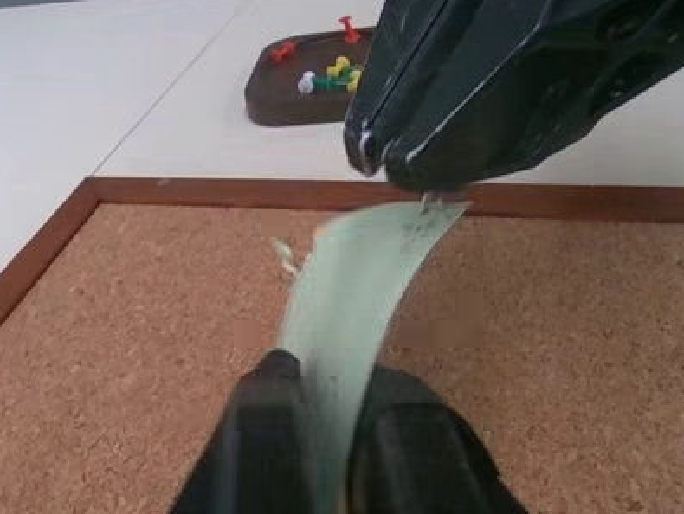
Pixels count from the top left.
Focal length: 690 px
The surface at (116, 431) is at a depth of 19 centimetres.
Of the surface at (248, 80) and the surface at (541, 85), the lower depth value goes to the surface at (541, 85).
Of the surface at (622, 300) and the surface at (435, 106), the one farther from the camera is the surface at (622, 300).
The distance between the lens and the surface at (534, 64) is 8 centimetres.
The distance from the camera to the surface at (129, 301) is 24 centimetres.
